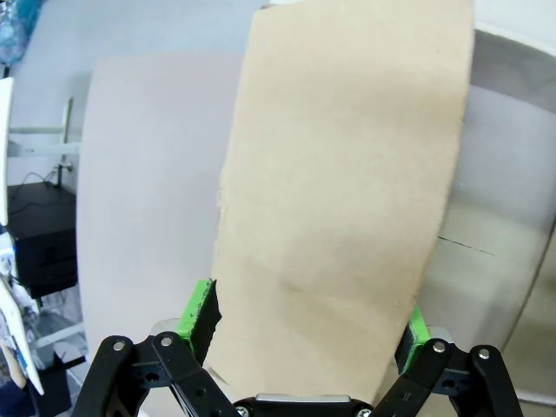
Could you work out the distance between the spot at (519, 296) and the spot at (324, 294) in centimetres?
18.7 cm
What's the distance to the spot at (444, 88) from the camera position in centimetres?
9.3 cm
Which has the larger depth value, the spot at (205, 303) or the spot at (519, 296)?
the spot at (519, 296)
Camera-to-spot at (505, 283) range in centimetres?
19.8 cm
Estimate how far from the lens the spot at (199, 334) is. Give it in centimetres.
10.9 cm
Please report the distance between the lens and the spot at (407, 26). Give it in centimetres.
9.7 cm
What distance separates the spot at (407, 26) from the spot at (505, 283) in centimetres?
20.6 cm
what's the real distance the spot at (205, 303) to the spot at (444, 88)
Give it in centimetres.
12.1 cm
